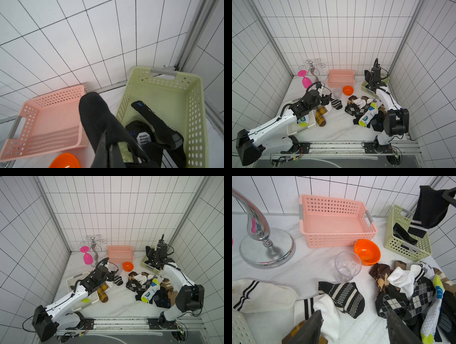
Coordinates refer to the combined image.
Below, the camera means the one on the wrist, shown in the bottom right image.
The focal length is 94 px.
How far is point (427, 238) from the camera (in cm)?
48.5
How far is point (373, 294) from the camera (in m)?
0.345
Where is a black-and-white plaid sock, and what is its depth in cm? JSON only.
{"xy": [342, 294], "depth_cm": 29.2}
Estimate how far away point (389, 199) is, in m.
0.565
